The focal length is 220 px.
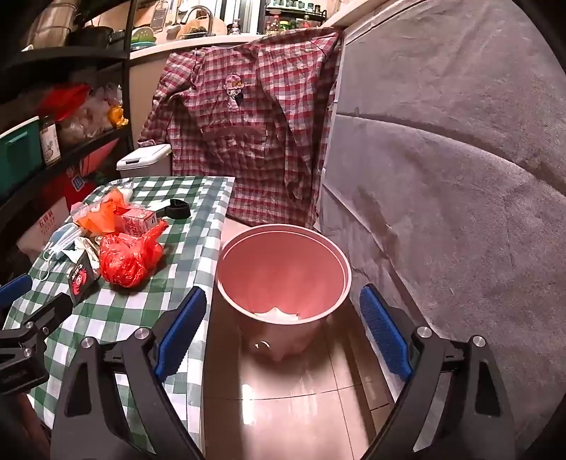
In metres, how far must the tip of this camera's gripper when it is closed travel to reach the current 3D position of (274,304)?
0.504

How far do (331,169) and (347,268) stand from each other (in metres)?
0.260

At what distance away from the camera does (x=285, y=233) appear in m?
0.490

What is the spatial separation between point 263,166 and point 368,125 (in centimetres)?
50.0

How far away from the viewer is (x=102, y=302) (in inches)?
9.09

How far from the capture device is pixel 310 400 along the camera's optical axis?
401mm

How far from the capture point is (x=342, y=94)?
0.429 m

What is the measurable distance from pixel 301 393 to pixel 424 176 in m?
0.513

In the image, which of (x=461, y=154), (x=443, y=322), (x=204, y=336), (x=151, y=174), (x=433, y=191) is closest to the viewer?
(x=461, y=154)

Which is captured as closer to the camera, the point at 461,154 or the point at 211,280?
the point at 461,154

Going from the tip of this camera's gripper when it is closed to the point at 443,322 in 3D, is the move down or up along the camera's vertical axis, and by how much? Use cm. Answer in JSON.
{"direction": "down", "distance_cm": 6.0}

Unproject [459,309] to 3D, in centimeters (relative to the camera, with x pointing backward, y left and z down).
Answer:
(-15.0, -17.3, 7.6)

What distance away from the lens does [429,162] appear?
20.0cm

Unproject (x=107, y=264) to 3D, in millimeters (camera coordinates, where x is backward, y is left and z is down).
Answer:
(-228, 247, 45)

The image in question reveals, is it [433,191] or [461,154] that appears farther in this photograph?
[433,191]

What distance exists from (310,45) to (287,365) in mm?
871

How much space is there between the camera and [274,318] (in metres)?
0.591

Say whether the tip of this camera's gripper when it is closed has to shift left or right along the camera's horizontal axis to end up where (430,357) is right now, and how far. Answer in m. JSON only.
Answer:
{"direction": "right", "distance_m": 0.049}

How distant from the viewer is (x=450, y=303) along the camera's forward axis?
0.540 ft

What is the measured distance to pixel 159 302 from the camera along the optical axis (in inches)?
10.06

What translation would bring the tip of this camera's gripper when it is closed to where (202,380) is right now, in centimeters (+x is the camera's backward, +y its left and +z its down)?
(-5.5, 8.9, 12.5)

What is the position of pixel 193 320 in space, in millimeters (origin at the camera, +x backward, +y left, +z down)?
(-92, 43, 42)

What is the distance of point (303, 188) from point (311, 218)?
0.101m

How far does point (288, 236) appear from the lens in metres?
0.493

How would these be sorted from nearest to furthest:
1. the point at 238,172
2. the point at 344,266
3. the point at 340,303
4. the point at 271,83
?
1. the point at 340,303
2. the point at 344,266
3. the point at 271,83
4. the point at 238,172

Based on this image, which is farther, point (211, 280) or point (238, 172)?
point (238, 172)

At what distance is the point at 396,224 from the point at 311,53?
1.728ft
